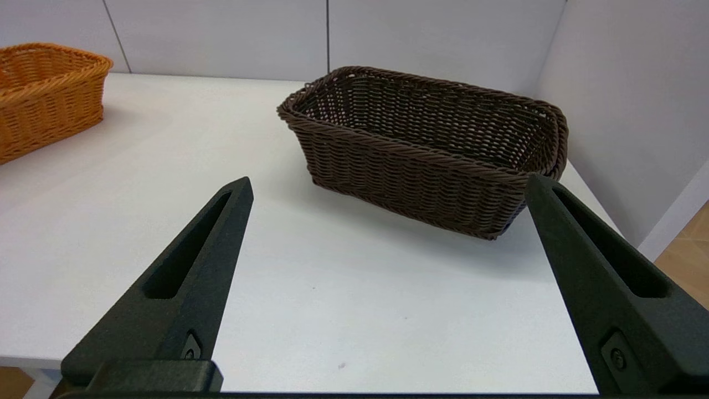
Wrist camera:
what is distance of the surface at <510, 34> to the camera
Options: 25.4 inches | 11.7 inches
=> 25.4 inches
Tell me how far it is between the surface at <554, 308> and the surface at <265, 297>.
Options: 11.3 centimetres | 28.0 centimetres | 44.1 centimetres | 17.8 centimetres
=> 28.0 centimetres
